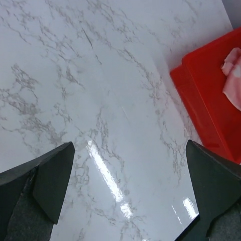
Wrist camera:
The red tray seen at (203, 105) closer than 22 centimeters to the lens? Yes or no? No
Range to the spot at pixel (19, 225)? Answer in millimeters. Looks like 80 millimeters.
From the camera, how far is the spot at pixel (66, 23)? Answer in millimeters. That's 397 millimeters.
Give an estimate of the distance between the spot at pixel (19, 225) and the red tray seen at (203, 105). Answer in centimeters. Straight line: 42.7 centimeters.
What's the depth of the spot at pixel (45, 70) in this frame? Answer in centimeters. Close to 37.0 centimeters.
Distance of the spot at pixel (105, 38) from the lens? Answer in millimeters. Its depth is about 431 millimeters.
